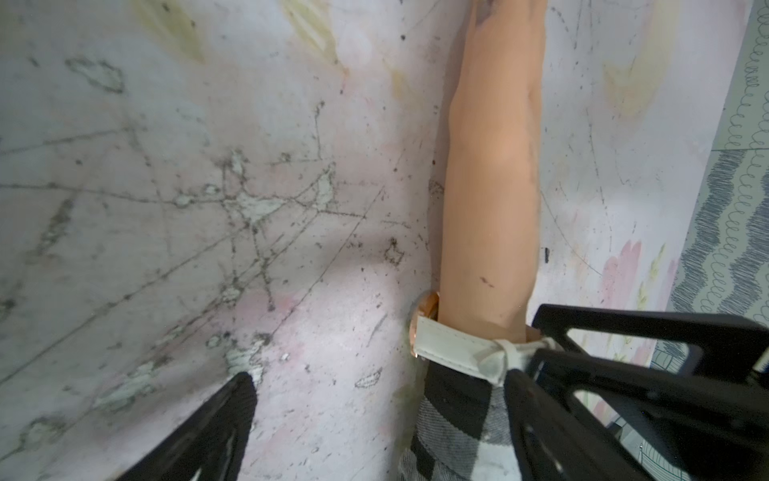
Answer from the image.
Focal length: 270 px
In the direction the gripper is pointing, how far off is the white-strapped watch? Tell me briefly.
0.016 metres more.
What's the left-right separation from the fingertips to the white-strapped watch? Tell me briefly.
About 0.042 metres to the right, I think.
